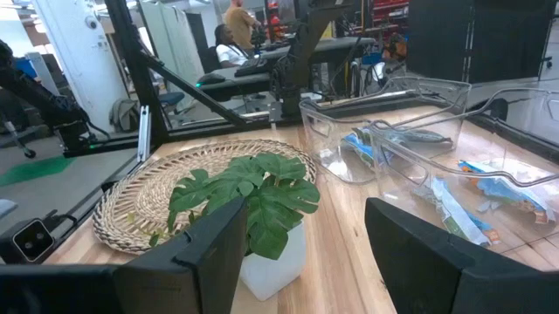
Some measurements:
Prompt: Let me know the depth of the spot at (305, 32). Use a full sentence.
Response: The camera sees the spot at (305, 32) at a depth of 54.5cm.

Prompt: Could you estimate how far the spot at (250, 276) is from the camera? Use a full sentence.
Response: The camera sees the spot at (250, 276) at a depth of 25.3cm.

Prompt: Estimate the real-world distance between the spot at (182, 255) and the spot at (305, 32). Use a full sentence.
Response: The distance of the spot at (182, 255) from the spot at (305, 32) is about 55.4cm.

Prompt: How far off is the spot at (528, 161) from whoever took this picture? Use a full sentence.
Response: The depth at the spot at (528, 161) is 44.5cm.

Prompt: camera to the spot at (124, 21) distance pls
Use a full sentence.
Response: From where the picture was taken, the spot at (124, 21) is about 65.7cm away.

Prompt: Find the depth of the spot at (251, 139). Use a full sentence.
Response: In camera coordinates, the spot at (251, 139) has a depth of 71.1cm.

